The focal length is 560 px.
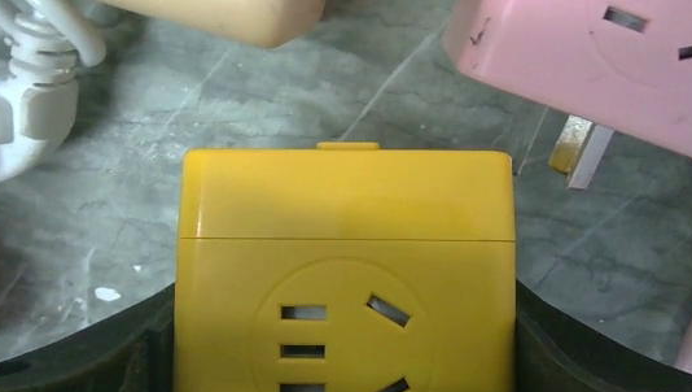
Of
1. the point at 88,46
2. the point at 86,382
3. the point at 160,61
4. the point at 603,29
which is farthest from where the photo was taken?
the point at 160,61

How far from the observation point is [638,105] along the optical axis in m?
0.10

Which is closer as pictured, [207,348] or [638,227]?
[207,348]

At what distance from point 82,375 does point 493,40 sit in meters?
0.08

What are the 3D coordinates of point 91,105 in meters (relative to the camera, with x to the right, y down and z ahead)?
(-0.074, -0.026, 0.167)

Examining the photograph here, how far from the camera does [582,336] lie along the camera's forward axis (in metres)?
0.09

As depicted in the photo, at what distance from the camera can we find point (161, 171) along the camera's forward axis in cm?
17.3

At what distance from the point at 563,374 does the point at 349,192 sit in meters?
0.04

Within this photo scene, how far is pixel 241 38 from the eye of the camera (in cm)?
10.5

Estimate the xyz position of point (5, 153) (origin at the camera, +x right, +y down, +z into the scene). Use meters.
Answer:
(-0.088, -0.011, 0.150)

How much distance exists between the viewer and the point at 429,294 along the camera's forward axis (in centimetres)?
9.6

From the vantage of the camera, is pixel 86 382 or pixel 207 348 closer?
pixel 86 382

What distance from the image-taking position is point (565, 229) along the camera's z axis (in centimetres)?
16.6

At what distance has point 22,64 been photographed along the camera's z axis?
14.0 cm

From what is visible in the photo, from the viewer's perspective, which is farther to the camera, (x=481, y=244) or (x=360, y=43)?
(x=360, y=43)

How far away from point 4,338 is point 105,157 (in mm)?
81

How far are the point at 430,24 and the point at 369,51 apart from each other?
18mm

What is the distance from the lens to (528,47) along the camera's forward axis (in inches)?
3.72

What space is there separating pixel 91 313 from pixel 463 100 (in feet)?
0.46

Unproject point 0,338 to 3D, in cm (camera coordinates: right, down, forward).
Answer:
(-11.9, 4.9, 20.0)

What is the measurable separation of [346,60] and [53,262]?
116 millimetres

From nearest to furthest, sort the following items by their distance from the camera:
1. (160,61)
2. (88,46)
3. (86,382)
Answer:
(86,382)
(88,46)
(160,61)

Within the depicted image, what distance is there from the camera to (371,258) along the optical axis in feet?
0.32
